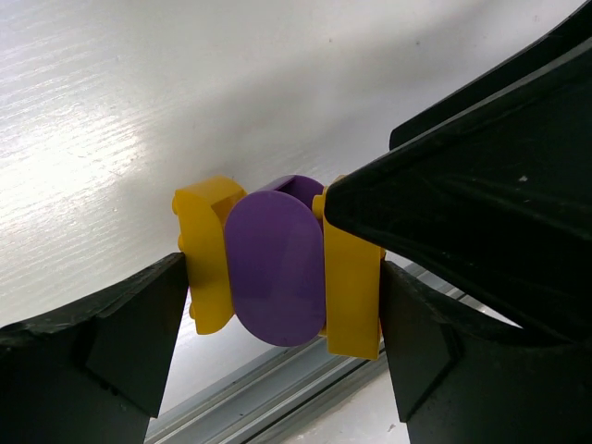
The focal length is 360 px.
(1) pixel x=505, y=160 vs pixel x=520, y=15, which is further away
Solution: I'd go with pixel x=520, y=15.
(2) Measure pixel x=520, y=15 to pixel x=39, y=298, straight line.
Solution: Somewhere around 0.348 meters.
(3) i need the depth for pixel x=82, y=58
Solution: The camera is 0.172 meters from pixel x=82, y=58.
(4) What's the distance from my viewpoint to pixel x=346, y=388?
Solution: Estimated at 0.267 meters.
